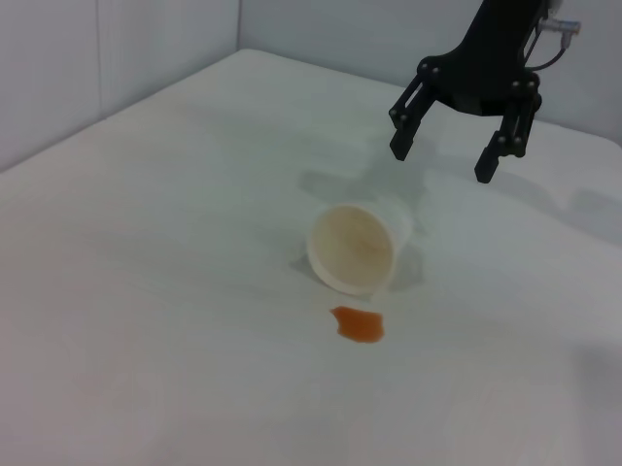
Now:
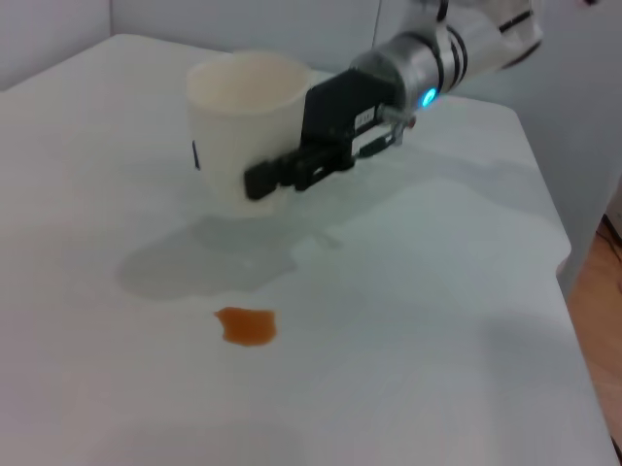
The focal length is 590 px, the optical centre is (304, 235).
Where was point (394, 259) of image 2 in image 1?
[493, 280]
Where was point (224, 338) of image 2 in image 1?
[338, 332]
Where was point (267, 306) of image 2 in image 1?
[376, 309]
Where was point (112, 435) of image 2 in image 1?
[248, 400]
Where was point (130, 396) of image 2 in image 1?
[262, 371]
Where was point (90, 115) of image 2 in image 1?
[222, 123]
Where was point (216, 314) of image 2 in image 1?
[331, 310]
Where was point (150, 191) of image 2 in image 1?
[273, 197]
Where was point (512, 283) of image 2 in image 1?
[608, 315]
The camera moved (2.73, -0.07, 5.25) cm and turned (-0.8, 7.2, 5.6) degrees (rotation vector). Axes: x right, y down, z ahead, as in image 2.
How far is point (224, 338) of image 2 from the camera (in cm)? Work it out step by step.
In image 1: (338, 332)
Lens distortion: small
Without the rotation = (338, 332) rotated by (0.8, -7.2, -5.6) degrees = (273, 323)
Disparity in x = 273 − 224 = 49 px
Pixels from centre = 273 − 304 = -31 px
Depth = (focal length × move right − pixels from centre × move ahead) ÷ disparity = (590 × 2.73 − (-31) × 5.25) ÷ 49 = (1610.7 − (-162.75)) ÷ 49 = 1773.45 ÷ 49 = 36.2 cm
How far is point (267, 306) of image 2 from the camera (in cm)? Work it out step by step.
In image 1: (376, 309)
Lens distortion: small
Without the rotation = (376, 309) rotated by (0.8, -7.2, -5.6) degrees = (308, 296)
Disparity in x = 308 − 267 = 41 px
Pixels from centre = 308 − 304 = 4 px
Depth = (focal length × move right − pixels from centre × move ahead) ÷ disparity = (590 × 2.73 − 4 × 5.25) ÷ 41 = (1610.7 − 21) ÷ 41 = 1589.7 ÷ 41 = 38.8 cm
